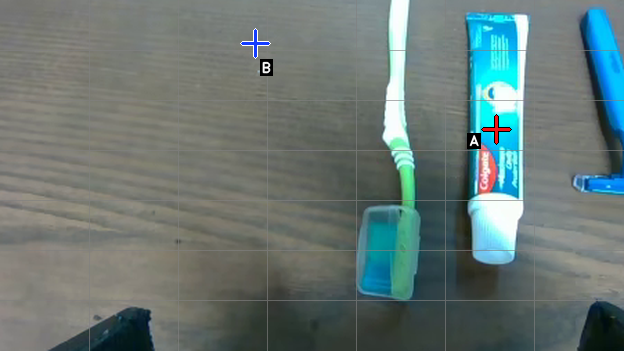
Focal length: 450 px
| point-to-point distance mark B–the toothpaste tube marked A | 13.7cm |
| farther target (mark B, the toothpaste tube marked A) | Mark B |
